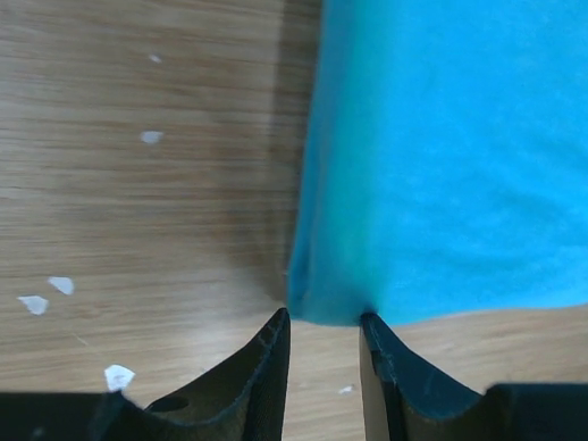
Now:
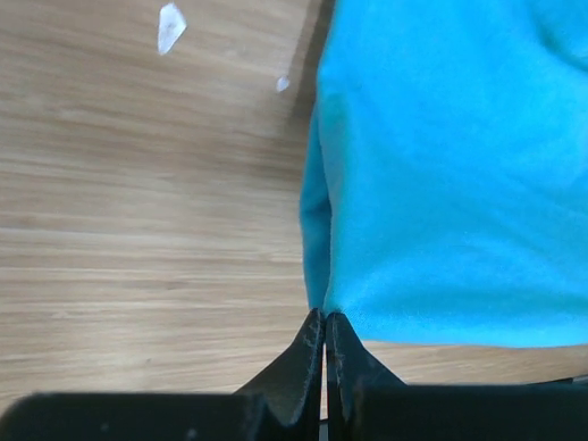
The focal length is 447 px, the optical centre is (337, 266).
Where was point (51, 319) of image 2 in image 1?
out of view
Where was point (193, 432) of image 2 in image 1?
on the gripper
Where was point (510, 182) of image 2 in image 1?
hidden
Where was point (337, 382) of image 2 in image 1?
on the gripper
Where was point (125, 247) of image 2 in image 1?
out of view
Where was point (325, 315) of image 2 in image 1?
on the gripper
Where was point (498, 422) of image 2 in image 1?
on the gripper
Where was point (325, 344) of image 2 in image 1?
on the gripper
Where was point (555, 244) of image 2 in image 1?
out of view
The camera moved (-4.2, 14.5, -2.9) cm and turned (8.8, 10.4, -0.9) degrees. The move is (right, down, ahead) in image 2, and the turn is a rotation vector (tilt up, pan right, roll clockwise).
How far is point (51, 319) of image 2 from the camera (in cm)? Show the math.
In image 1: out of view, so can't triangulate
Depth ≈ 19.5 cm
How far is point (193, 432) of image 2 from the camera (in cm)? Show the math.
In image 1: it moves with the camera, so can't triangulate
Depth ≈ 3.2 cm
